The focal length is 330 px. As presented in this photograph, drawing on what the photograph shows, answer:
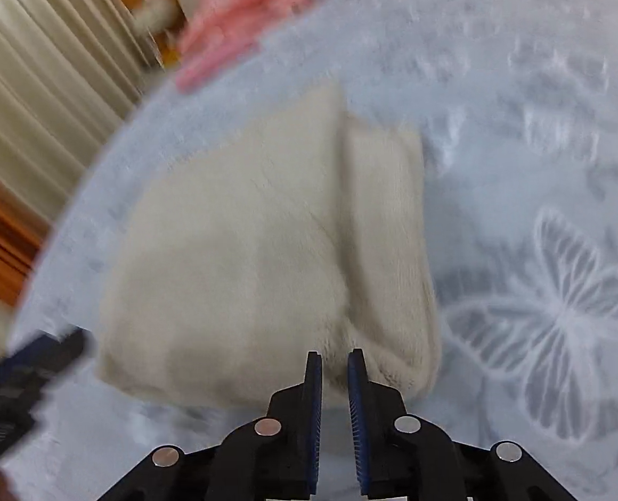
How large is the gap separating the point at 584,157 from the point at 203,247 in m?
0.301

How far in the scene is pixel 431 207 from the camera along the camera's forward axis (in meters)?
0.229

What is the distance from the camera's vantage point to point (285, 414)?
8.5 cm

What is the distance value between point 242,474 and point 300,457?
0.052 ft

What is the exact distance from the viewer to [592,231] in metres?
0.161

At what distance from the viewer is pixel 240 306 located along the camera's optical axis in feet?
0.543

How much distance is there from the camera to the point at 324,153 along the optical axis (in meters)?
0.200

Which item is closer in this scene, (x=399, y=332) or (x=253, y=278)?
(x=399, y=332)

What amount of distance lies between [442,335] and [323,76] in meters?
0.419

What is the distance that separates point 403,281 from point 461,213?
101 mm

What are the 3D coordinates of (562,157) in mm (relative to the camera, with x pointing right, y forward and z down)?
(204, 202, -82)

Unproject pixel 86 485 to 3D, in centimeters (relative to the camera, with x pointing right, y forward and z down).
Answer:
(-23.9, 21.3, 23.1)

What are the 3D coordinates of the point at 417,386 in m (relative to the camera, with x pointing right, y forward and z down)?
(0.047, 0.129, 0.059)

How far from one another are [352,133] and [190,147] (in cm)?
36.5

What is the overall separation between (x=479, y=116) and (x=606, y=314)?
21.4 centimetres

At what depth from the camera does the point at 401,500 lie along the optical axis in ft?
0.425

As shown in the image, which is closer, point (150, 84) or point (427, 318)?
point (427, 318)

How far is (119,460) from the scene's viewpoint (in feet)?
0.711

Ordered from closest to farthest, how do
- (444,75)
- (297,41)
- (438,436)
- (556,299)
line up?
(438,436) < (556,299) < (444,75) < (297,41)

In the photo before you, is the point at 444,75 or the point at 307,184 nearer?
the point at 307,184

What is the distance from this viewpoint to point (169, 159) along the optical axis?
504 mm

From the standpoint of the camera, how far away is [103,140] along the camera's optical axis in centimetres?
146.2

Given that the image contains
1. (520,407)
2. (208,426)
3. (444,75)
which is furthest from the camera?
(444,75)
